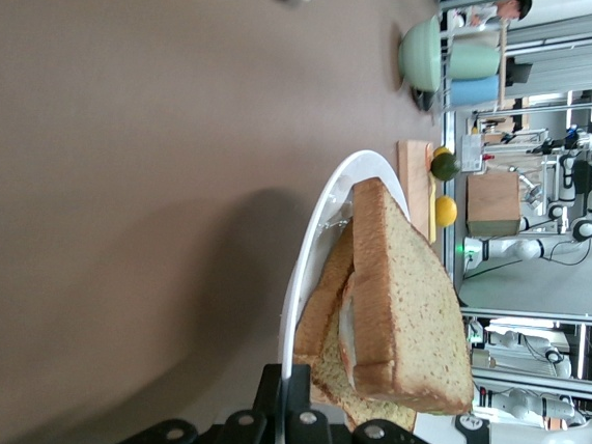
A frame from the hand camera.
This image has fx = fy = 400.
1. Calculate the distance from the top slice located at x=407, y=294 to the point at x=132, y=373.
12.5 cm
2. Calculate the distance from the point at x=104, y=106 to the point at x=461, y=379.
21.2 cm
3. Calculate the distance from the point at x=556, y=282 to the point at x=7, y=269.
257.1 cm
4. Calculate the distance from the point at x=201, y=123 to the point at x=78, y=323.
11.3 cm
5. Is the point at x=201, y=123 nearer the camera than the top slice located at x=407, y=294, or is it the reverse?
the top slice located at x=407, y=294
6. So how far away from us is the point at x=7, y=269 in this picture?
12.7 cm
